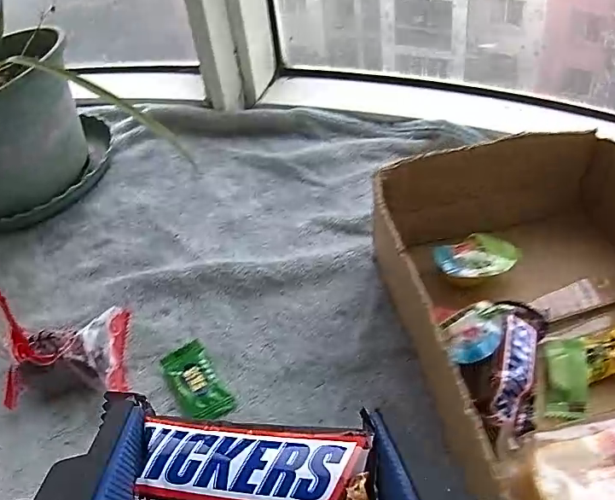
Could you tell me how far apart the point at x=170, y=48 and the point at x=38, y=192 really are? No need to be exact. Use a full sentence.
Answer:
distance from the point at x=170, y=48 to the point at x=38, y=192 is roughly 20 cm
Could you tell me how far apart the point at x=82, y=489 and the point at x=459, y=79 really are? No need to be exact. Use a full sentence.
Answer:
distance from the point at x=82, y=489 to the point at x=459, y=79 is roughly 41 cm
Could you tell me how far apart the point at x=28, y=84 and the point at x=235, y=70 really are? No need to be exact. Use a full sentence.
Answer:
distance from the point at x=28, y=84 to the point at x=235, y=70 is roughly 17 cm
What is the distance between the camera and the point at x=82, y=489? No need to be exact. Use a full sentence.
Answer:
In this image, the depth of the point at x=82, y=489 is roughly 8 cm.
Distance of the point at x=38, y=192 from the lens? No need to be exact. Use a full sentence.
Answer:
Seen from the camera, the point at x=38, y=192 lies at a depth of 36 cm.
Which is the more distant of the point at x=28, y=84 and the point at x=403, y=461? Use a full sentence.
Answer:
Comparing the point at x=28, y=84 with the point at x=403, y=461, the object at greater depth is the point at x=28, y=84.
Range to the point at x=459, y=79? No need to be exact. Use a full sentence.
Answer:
Looking through the camera, the point at x=459, y=79 is about 41 cm away.
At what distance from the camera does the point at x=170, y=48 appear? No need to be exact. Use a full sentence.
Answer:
The point at x=170, y=48 has a depth from the camera of 47 cm.
